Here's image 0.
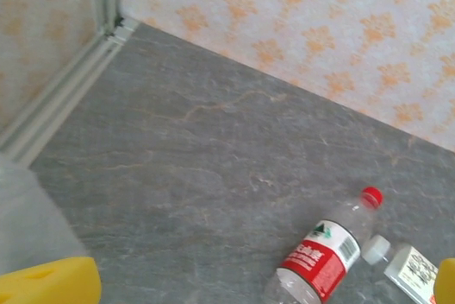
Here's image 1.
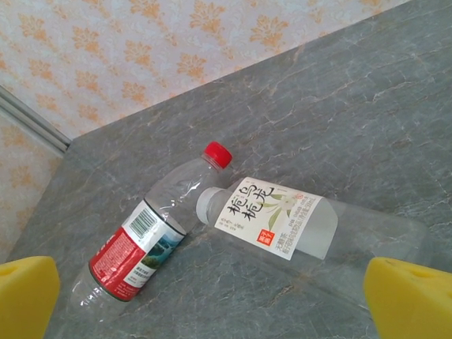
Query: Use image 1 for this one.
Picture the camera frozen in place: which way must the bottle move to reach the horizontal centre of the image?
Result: Right
